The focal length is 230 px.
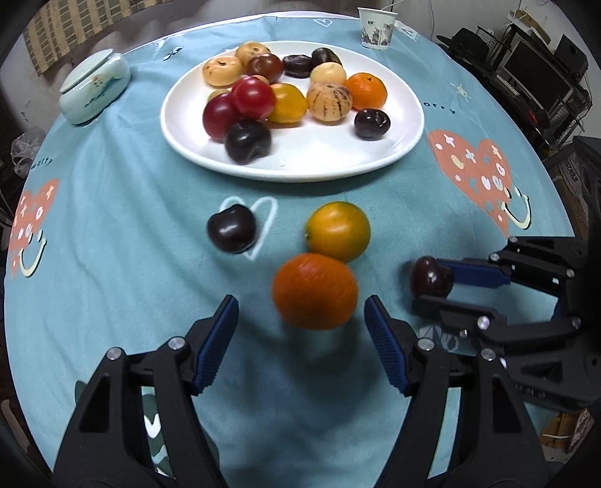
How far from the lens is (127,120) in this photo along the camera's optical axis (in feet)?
0.638

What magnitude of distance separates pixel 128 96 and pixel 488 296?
0.497 metres

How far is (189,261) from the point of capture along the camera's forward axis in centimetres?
14.2

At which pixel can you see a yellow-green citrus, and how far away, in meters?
(338, 232), 0.126 meters

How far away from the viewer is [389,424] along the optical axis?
110 mm

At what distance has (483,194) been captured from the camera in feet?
0.608

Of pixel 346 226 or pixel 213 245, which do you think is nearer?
pixel 346 226

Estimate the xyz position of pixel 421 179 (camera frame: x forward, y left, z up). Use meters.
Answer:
(0.181, -0.107, 0.052)

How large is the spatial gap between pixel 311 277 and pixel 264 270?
4.7 centimetres

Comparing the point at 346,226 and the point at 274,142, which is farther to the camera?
the point at 274,142

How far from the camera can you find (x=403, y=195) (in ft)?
0.566

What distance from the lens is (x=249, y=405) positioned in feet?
0.370

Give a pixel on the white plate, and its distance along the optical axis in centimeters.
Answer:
(394,149), 15.7 centimeters

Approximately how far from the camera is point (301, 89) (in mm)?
213

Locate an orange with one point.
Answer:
[314, 291]

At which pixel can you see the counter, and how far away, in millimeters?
[112,244], 141 millimeters

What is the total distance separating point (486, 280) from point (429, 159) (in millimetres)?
131

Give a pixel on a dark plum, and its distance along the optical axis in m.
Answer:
(232, 228), 0.136 m

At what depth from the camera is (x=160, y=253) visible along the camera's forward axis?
5.62 inches

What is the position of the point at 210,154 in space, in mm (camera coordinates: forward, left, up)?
(163, 70, 65)

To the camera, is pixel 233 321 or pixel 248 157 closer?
pixel 233 321

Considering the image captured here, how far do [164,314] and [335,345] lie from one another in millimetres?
114
